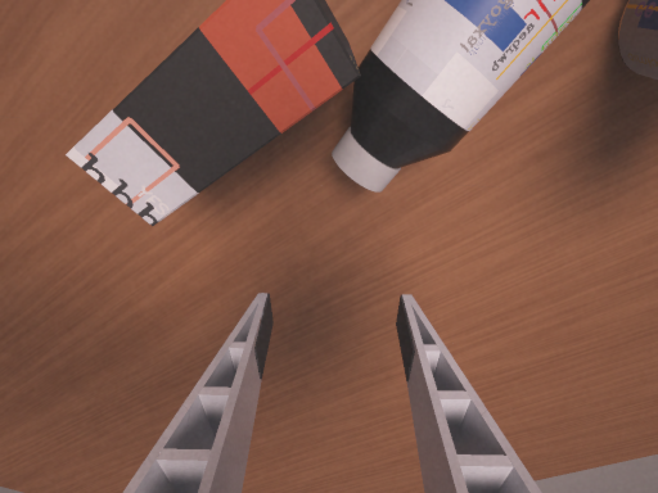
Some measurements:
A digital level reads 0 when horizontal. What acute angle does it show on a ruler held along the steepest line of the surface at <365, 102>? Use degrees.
61

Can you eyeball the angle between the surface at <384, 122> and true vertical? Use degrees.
49

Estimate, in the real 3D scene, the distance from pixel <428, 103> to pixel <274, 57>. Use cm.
5.5

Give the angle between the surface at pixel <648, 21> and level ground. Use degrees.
90

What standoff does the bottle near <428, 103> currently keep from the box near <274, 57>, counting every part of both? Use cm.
0.5

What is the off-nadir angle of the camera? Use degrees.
38

